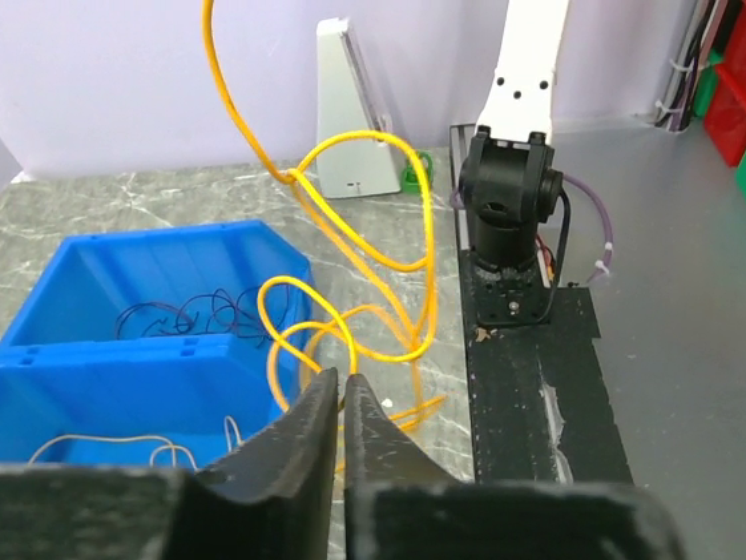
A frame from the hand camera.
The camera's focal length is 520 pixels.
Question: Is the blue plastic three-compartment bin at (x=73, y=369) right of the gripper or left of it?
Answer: Left

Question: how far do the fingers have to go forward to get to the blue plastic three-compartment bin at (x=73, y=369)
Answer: 14.6 centimetres

